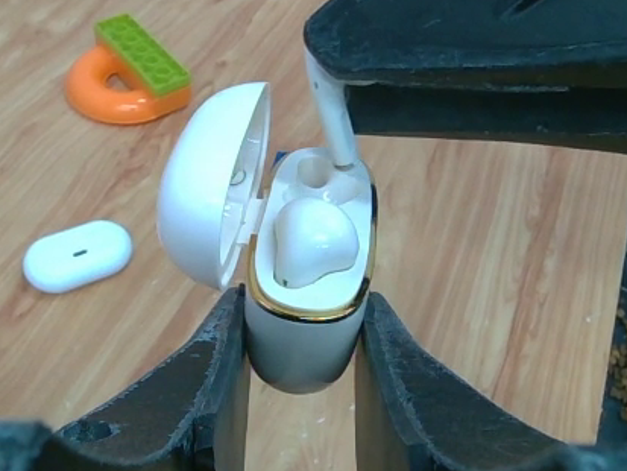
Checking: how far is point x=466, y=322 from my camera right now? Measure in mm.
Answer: I'd estimate 451 millimetres.
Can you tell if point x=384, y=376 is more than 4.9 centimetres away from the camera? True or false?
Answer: true
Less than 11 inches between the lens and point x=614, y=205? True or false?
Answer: false
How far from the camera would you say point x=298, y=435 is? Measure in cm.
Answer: That's 38.5 centimetres.
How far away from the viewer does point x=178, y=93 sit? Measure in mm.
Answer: Depth: 517 millimetres.
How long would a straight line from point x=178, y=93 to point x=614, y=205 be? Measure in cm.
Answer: approx 36.6 centimetres
